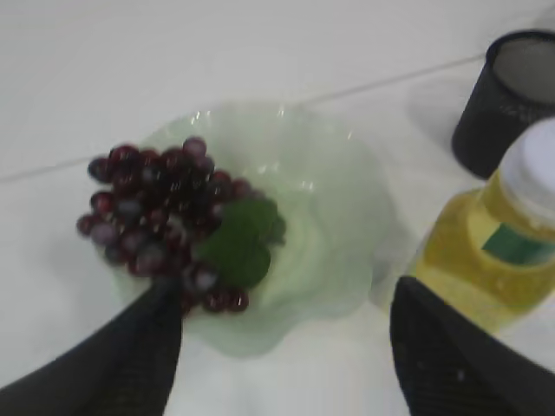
**For this image, is the bottle @ (499, 260) less than 0.1 m away from the camera?**
no

**What's farther from the viewpoint: the plate @ (320, 199) or point (22, 76)?**
point (22, 76)

**Along the viewing direction, how far away is the grapes @ (152, 216)? I need it in m. Number only.**
0.300

